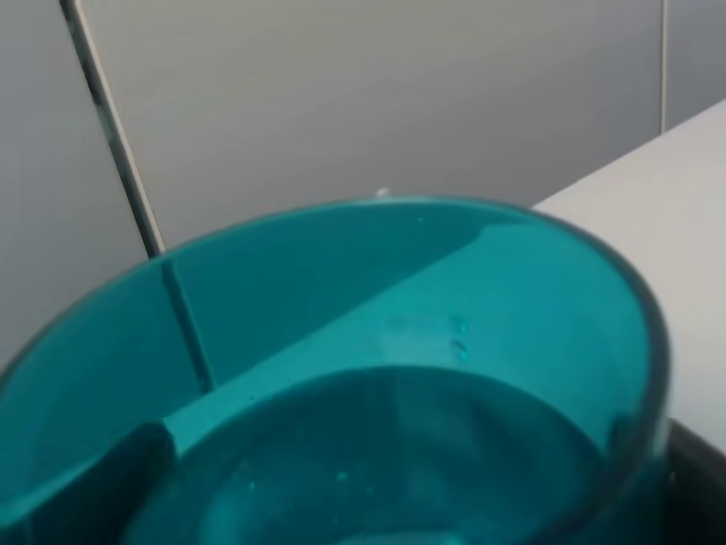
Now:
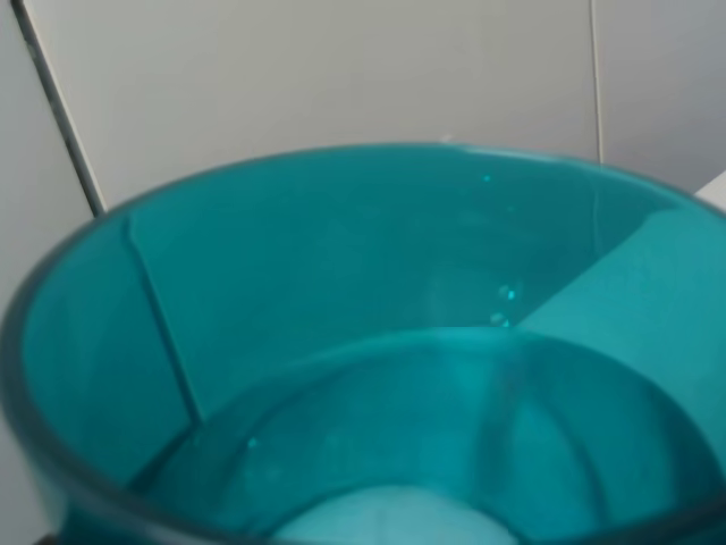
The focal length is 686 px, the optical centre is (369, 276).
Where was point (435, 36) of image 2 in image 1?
out of view
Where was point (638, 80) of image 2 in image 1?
out of view
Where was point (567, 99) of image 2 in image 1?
out of view
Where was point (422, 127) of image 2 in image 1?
out of view
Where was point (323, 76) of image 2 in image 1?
out of view
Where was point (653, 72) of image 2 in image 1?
out of view
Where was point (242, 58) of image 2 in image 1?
out of view
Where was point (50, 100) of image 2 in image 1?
out of view
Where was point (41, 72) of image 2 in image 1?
out of view
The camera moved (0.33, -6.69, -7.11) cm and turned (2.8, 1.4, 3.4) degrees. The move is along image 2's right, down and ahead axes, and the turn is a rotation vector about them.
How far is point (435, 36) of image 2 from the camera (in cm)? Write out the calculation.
Same point in image 1: out of view, so can't triangulate
Depth by eye ≈ 47.7 cm
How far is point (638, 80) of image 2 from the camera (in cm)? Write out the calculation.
Same point in image 1: out of view, so can't triangulate
Depth by eye ≈ 60.9 cm
